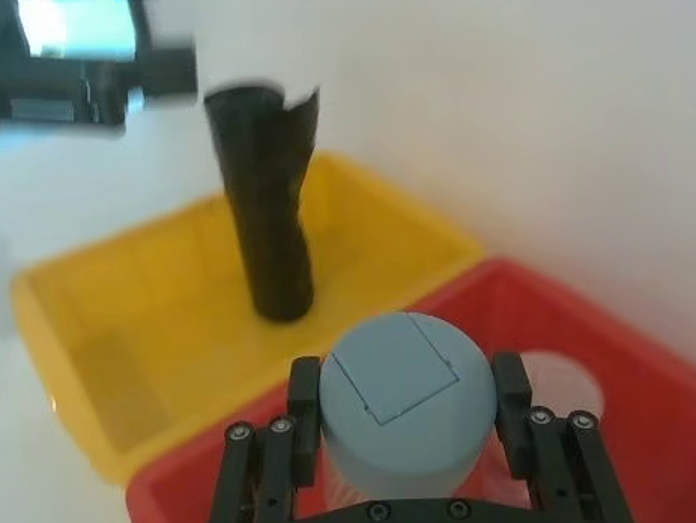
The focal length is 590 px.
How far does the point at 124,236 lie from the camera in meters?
0.39

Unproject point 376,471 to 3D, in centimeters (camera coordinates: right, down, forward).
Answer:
(0.7, 5.1, 14.6)

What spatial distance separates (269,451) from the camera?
0.472 feet

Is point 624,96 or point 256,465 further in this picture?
point 624,96

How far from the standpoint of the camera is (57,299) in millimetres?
382

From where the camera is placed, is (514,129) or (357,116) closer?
(514,129)

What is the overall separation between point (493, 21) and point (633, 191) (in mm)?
136

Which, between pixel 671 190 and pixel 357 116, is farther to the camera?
pixel 357 116

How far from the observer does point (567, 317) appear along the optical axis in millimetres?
316

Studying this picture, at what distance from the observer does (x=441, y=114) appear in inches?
17.02

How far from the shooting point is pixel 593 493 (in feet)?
0.42

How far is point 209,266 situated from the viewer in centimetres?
42.6

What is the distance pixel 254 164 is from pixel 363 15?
20.4cm

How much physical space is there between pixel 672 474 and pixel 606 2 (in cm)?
24.6

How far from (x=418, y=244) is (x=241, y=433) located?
11.21 inches

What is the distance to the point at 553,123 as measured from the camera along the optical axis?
360 mm

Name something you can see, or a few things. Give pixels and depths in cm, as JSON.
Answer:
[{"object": "grey lid", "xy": [403, 403], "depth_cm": 15.1}]

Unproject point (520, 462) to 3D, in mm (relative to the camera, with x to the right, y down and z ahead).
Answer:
(42, 49, 143)
